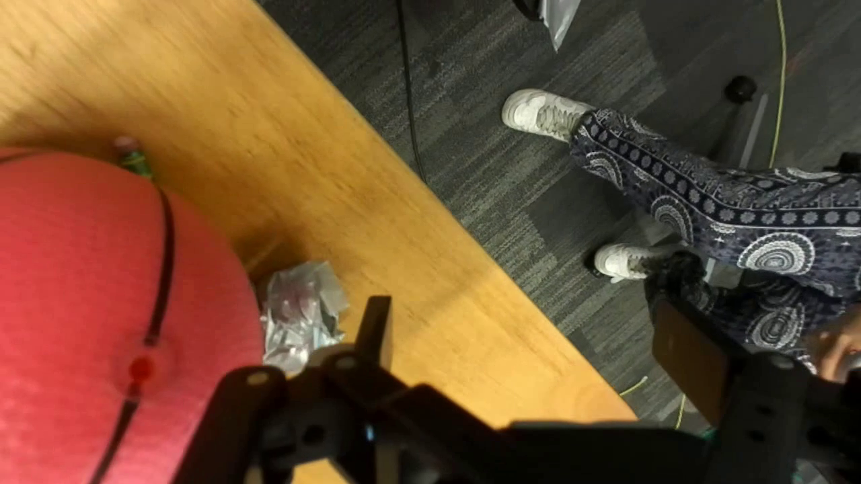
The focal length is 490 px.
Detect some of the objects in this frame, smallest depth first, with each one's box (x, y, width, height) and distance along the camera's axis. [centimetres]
1. red rubber ball: [0, 149, 262, 335]; 10.9 cm
2. green pencil: [114, 136, 39, 44]; 17.5 cm
3. crumpled silver wrapper: [260, 261, 88, 113]; 20.0 cm
4. white sneaker: [501, 89, 93, 54]; 117.5 cm
5. white sneaker: [594, 243, 87, 41]; 135.9 cm

